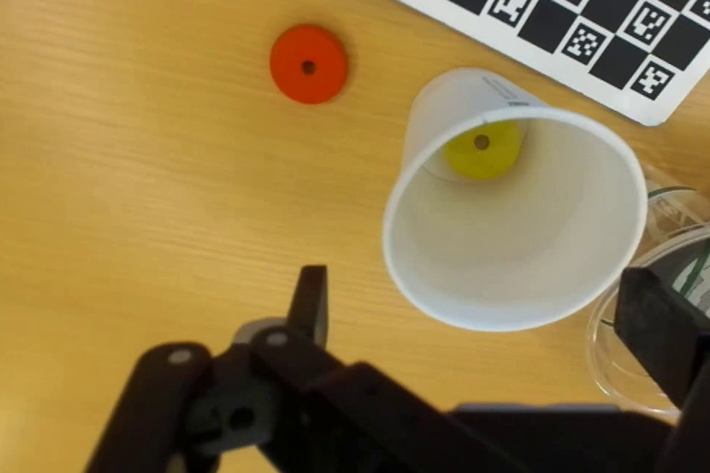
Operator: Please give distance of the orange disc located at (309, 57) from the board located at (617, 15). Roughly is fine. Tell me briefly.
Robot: About 14 centimeters, straight-line.
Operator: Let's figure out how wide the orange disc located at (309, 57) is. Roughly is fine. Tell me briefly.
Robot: Roughly 4 centimeters.
